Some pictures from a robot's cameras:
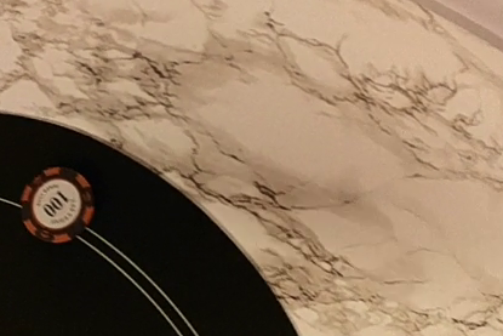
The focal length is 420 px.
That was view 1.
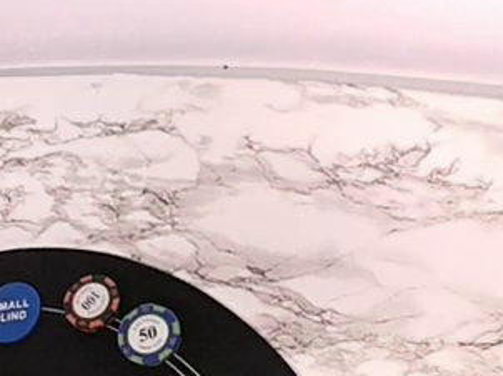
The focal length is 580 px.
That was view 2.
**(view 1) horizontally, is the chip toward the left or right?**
Left.

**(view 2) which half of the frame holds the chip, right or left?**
Left.

